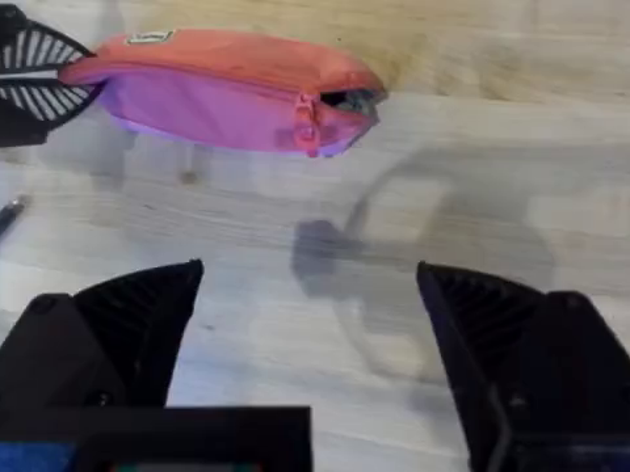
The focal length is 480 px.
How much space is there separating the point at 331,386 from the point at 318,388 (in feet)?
0.04

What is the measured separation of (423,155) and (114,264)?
28.1cm

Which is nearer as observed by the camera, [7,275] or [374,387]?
[374,387]

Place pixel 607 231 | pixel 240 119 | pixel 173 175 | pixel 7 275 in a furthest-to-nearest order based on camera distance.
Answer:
pixel 7 275
pixel 173 175
pixel 607 231
pixel 240 119

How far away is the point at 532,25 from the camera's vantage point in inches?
14.02

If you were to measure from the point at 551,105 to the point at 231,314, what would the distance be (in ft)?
0.99

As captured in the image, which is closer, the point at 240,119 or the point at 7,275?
the point at 240,119

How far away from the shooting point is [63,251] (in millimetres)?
430

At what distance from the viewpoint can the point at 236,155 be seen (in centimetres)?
39.8

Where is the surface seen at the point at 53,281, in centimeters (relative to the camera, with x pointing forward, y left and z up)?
(43.4, 23.9, -4.1)

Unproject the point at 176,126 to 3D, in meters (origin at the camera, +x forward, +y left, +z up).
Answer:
(0.346, 0.101, 0.080)

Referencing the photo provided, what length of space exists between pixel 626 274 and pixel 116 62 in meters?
0.39

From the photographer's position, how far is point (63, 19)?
1.361ft

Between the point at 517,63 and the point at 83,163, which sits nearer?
the point at 517,63

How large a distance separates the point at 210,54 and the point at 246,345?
0.768ft

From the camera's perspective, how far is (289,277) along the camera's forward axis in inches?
15.70

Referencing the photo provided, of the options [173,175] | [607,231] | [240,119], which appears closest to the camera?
[240,119]

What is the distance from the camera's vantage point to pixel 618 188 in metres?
0.35

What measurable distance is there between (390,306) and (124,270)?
23.4 centimetres

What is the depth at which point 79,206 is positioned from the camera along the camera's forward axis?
1.392 feet

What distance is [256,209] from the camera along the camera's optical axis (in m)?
0.40

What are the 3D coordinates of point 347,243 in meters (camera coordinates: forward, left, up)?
(0.389, -0.026, -0.006)

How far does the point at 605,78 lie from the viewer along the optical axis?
35.1 cm
